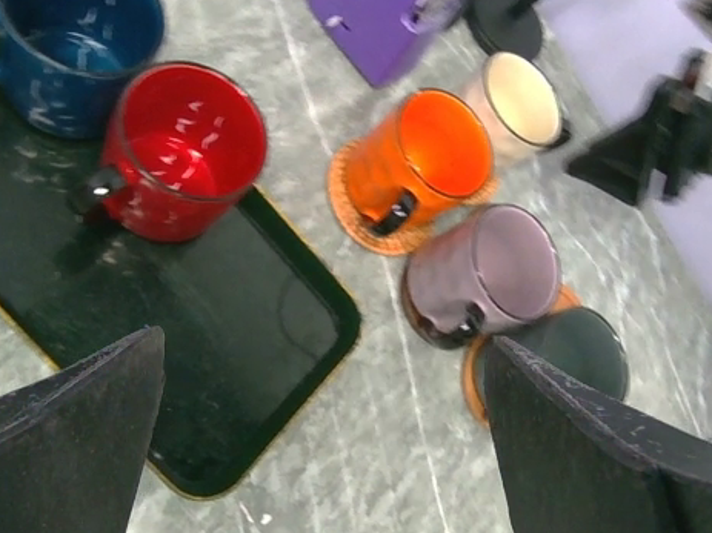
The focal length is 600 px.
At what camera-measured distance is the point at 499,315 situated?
425 mm

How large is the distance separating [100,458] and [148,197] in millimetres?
246

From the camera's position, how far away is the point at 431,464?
466mm

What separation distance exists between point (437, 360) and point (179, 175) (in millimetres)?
250

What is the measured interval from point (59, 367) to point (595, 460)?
315 mm

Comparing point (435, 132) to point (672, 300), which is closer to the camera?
point (435, 132)

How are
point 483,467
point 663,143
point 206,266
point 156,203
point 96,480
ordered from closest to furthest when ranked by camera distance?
point 96,480 < point 156,203 < point 206,266 < point 663,143 < point 483,467

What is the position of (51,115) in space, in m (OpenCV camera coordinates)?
(-0.184, -0.091, 0.360)

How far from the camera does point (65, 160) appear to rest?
1.270 feet

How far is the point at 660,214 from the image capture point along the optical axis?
2.413 feet

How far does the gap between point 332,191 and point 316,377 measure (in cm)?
15.2

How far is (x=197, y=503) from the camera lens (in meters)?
0.371

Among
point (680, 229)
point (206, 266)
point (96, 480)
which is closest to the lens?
point (96, 480)

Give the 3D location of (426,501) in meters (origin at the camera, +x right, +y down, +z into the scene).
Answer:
(0.054, 0.179, 0.455)

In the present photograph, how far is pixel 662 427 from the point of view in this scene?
89 millimetres

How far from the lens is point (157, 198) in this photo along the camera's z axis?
0.335 m

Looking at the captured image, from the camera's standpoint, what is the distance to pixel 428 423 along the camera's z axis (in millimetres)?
476

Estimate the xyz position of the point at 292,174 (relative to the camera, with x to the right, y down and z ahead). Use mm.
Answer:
(-50, -73, 477)

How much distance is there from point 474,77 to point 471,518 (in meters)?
0.354

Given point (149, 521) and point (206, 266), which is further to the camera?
point (206, 266)

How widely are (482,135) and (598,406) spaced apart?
1.288ft

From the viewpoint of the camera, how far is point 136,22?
37.2cm

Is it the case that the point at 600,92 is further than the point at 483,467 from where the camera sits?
Yes
